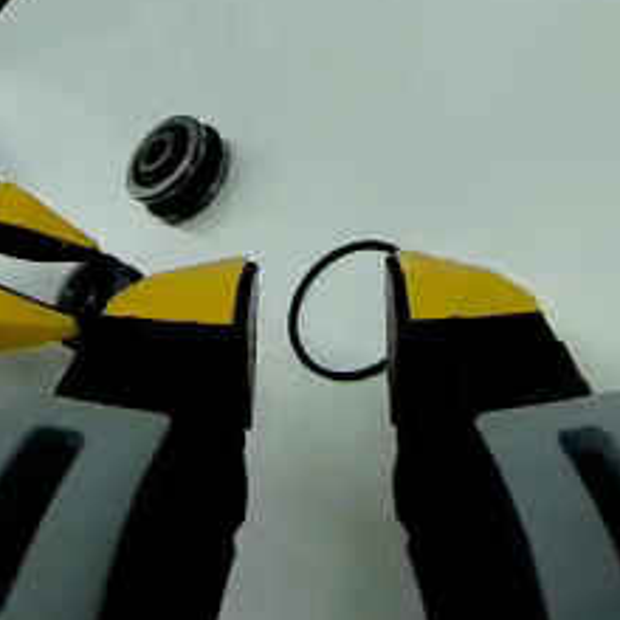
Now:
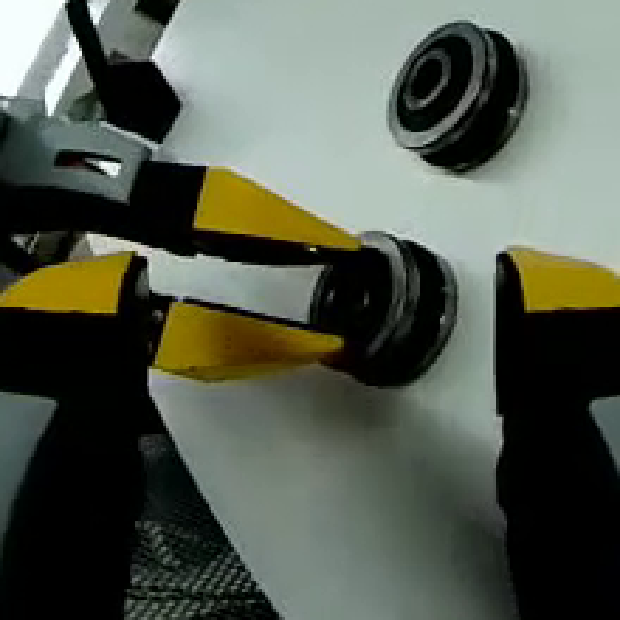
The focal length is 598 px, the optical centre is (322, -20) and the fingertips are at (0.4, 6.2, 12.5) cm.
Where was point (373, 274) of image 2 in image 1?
[97, 275]
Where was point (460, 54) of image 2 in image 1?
[181, 139]
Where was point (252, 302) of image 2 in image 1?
[17, 284]
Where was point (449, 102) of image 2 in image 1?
[167, 170]
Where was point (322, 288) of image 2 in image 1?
[67, 283]
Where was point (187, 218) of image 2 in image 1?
out of view
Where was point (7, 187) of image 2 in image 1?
out of view
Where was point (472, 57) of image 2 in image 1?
[188, 142]
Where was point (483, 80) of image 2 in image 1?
[193, 159]
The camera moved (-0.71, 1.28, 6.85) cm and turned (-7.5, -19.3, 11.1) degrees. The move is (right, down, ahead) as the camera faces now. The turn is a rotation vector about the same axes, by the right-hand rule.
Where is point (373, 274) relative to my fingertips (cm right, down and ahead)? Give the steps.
Match in image 1: (97, 275)
Lens distortion: too large to triangulate
Depth by eye ≈ 14.0 cm
Right of the camera ≈ 1.3 cm
Down from the camera ≈ 7.6 cm
Offset = (right, down, depth) − fingertips = (1.3, 7.6, 14.0) − (0.4, 6.2, 12.5) = (0.9, 1.4, 1.5) cm
If I closed now, would that point be between the fingertips? maybe
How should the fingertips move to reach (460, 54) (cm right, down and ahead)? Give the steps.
Match in image 1: (181, 139)
Lens distortion: too large to triangulate
Depth by eye ≈ 16.4 cm
Right of the camera = (x − centre x) × depth ÷ focal length = (460 − 322) × 16.4 ÷ 598 = 3.8 cm
Down from the camera = (y − centre y) × depth ÷ focal length = (54 − (-20)) × 16.4 ÷ 598 = 2.0 cm
Offset = (right, down, depth) − fingertips = (3.8, 2.0, 16.4) − (0.4, 6.2, 12.5) = (3.4, -4.2, 3.9) cm
If I closed now, would that point be between the fingertips? no
